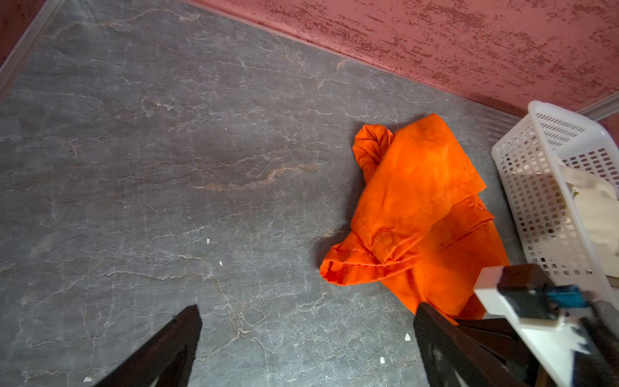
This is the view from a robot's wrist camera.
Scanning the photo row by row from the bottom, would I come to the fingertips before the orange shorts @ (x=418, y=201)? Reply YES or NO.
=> YES.
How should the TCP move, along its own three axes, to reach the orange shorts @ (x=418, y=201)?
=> It's 0.156 metres right, 0.057 metres down and 0.198 metres forward in the gripper's frame.
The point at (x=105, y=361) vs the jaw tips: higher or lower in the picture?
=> In the picture, the point at (x=105, y=361) appears lower than the jaw tips.
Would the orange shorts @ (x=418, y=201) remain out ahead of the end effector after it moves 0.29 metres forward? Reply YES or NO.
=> NO
